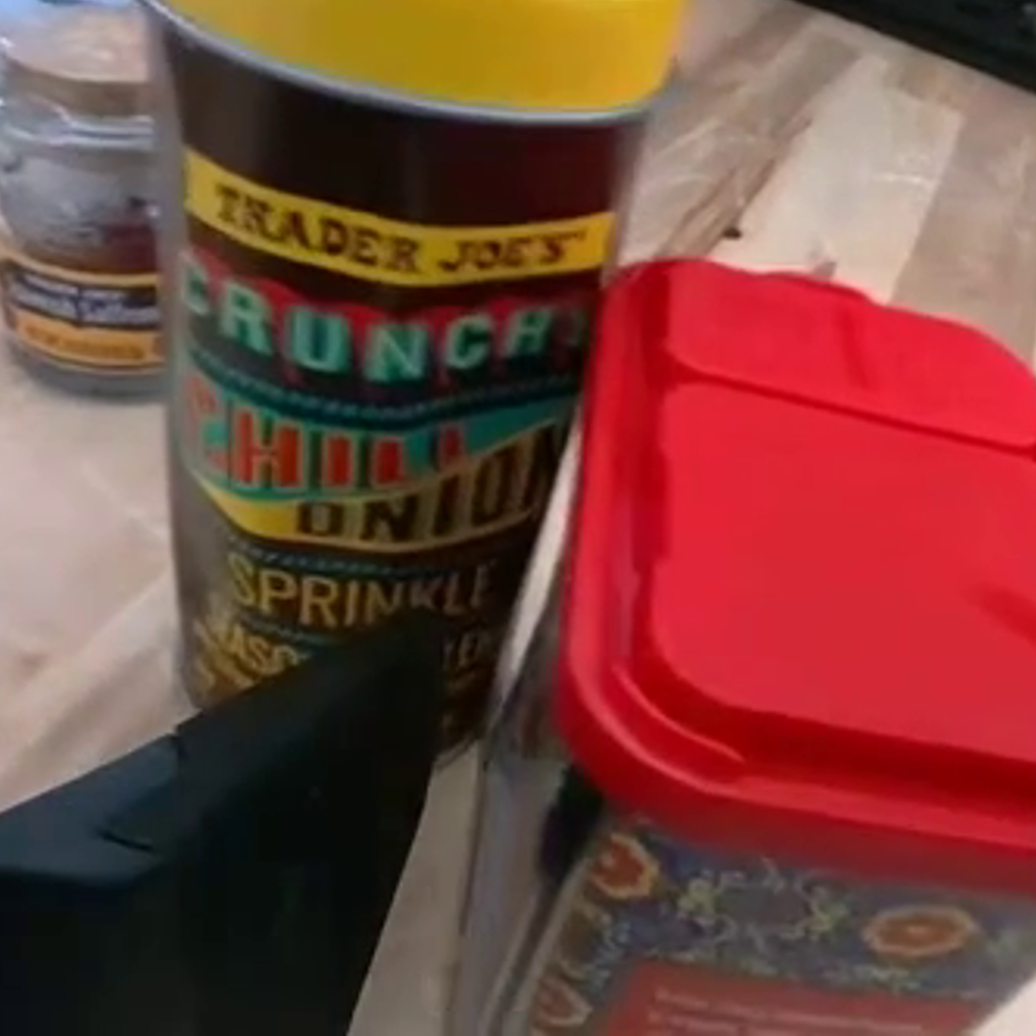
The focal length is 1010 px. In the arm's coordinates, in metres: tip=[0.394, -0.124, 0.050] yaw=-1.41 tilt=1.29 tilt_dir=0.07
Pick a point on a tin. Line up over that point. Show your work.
Tin: at (859, 588)
Where the gripper would land: (728, 660)
Gap right in the image ≈ -0.004 m
Gap up in the image ≈ -0.024 m (measured in the arm's xy plane; from this camera angle, the point appears above the landing spot)
Image right, in the arm's axes = (cos(yaw), sin(yaw)) = (cos(-1.41), sin(-1.41)) = (0.160, -0.987)
Image up, in the arm's axes = (-sin(yaw), cos(yaw)) = (0.987, 0.160)
Move = gap right × image right + gap up × image up = -0.004 × (0.160, -0.987) + (-0.024) × (0.987, 0.160) = (-0.024, 0.000) m
Goal = tip + move = (0.394, -0.124) + (-0.024, 0.000) = (0.370, -0.124) m
Distance to move = √((-0.024)² + 0.000²) = 0.024 m
Lined up already (within 0.02 m)? 0.024 ≥ 0.02, so no
